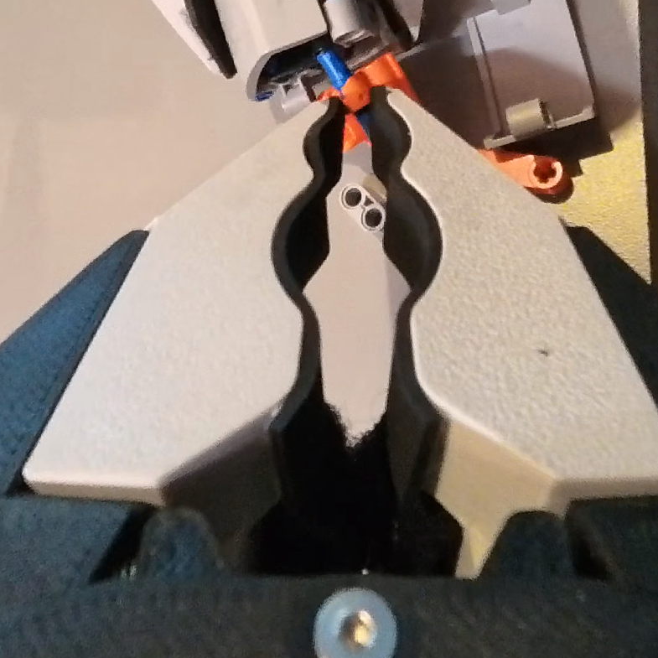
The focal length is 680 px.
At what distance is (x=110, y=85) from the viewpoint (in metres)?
0.222

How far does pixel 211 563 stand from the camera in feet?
0.209

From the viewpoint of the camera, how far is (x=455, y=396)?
7.4 centimetres

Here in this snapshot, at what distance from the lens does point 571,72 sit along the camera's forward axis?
0.457ft

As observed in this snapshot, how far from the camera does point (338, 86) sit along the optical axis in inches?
5.46

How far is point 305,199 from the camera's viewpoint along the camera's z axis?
9.9cm
